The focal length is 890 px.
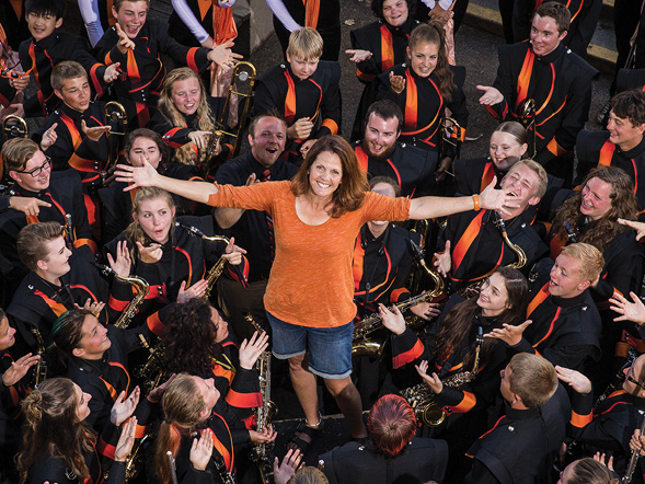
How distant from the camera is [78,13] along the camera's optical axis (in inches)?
408

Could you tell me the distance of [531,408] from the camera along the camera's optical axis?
5.07 metres

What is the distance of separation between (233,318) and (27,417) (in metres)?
2.09

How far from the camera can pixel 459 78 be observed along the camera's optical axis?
314 inches

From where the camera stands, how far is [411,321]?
254 inches

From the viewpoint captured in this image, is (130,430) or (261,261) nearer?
(130,430)

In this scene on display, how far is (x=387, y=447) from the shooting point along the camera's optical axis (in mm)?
4770

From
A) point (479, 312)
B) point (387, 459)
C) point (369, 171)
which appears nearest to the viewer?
point (387, 459)

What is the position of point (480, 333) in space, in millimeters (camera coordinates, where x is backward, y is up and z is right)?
(-5664, -578, 996)

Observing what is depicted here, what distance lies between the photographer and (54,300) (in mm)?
5812

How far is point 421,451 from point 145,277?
7.57 feet

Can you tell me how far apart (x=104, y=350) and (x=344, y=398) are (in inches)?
59.6

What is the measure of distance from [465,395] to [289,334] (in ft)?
3.87

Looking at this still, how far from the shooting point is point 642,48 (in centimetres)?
867

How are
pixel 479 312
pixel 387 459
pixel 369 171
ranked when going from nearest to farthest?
pixel 387 459 < pixel 479 312 < pixel 369 171

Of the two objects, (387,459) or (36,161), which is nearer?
(387,459)

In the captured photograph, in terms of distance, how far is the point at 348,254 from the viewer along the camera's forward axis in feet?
16.7

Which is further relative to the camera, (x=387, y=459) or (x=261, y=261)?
(x=261, y=261)

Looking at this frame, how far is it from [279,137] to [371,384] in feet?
6.46

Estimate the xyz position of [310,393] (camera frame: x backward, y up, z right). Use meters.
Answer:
(-5.85, -0.99, -0.08)

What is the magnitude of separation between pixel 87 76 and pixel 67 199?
1331 millimetres

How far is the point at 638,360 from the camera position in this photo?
5201 millimetres

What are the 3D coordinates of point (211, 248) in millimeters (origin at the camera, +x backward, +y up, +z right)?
(-6351, -43, -786)
